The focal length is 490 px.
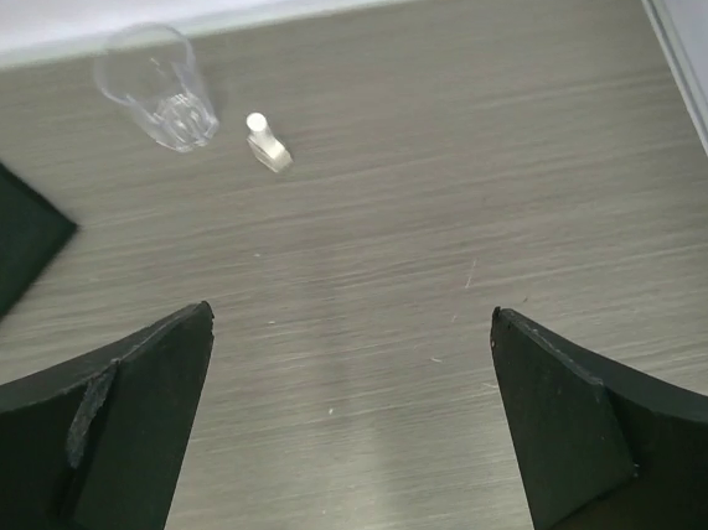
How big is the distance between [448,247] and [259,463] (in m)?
0.240

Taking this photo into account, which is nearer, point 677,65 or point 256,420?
point 256,420

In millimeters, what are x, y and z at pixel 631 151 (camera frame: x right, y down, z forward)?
(259, -106, 446)

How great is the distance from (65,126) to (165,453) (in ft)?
1.633

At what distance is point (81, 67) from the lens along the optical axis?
20.61 inches

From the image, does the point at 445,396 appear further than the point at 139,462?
Yes

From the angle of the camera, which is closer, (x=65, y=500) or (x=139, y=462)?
(x=65, y=500)

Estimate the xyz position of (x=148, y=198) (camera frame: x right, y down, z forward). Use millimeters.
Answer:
(-199, -64, 467)

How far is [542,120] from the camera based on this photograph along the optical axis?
46.3 centimetres

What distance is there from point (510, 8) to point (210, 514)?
1.833 ft

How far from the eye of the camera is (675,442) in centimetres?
6.1

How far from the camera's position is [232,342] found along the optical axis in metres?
0.418

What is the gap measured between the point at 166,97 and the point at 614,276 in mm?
407

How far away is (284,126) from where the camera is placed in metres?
0.481

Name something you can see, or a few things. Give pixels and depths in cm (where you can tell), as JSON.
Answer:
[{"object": "small bottle", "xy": [265, 141], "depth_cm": 42.7}, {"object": "glass", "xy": [156, 86]}]

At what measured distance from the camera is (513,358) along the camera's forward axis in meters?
0.125

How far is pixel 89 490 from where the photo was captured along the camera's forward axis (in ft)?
0.280

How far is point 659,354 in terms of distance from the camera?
0.390 m
